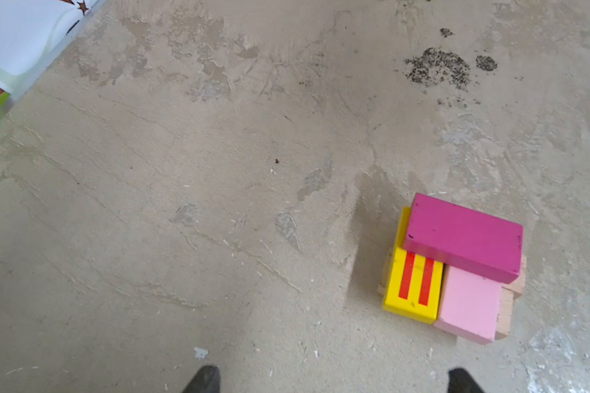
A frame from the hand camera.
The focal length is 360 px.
Operator: In photo terms, if a rope tied to the pink block near [455, 235] is pulled leftwards, does the pink block near [455, 235] move away from the centre or toward the centre?
Robot: toward the centre
Operator: To push the pink block near [455, 235] aside, should the gripper travel along the right or left part of the frame?
Robot: right
